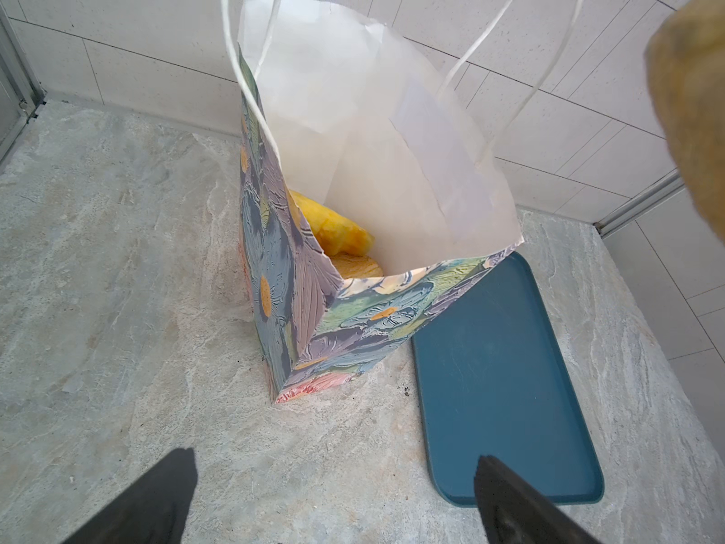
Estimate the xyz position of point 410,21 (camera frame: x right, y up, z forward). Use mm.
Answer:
(64, 324, 449)

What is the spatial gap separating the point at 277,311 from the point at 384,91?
0.211m

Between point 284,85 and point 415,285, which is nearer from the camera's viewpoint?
point 415,285

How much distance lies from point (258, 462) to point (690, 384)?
2.869 ft

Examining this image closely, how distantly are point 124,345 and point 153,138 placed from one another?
1.008 ft

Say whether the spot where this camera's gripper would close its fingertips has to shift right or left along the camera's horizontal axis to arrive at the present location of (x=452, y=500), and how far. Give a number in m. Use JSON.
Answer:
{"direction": "right", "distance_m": 0.113}

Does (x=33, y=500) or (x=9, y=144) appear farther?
(x=9, y=144)

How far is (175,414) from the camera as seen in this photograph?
29.1 centimetres

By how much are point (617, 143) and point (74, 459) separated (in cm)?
94.6

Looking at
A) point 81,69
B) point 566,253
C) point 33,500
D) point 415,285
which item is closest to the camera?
point 415,285

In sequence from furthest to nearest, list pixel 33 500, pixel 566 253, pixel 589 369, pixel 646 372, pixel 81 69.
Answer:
1. pixel 566 253
2. pixel 646 372
3. pixel 589 369
4. pixel 81 69
5. pixel 33 500

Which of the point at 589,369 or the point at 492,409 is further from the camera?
the point at 589,369

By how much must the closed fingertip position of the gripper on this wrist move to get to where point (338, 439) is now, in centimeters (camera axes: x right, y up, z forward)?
(-2.0, -12.4, 25.0)

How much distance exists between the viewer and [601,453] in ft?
1.554

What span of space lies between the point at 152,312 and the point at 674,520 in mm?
759

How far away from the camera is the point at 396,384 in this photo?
40.1 centimetres

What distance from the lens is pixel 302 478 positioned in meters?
0.307

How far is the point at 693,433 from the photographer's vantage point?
0.571 m

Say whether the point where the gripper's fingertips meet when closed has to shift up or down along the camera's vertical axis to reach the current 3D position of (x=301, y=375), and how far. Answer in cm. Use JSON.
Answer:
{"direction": "down", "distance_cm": 2.8}

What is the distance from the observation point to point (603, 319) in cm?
63.5

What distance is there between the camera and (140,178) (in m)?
0.408

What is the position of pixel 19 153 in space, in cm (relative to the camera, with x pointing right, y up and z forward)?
(-43.9, 14.3, 36.1)

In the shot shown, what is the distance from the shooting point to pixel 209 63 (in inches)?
17.71

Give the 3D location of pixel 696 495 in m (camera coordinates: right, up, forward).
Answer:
(0.516, -0.324, 0.503)

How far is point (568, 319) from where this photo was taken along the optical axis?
598 millimetres

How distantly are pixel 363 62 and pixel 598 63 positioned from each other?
1.511 feet

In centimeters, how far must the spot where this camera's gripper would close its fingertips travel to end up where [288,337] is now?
13.7
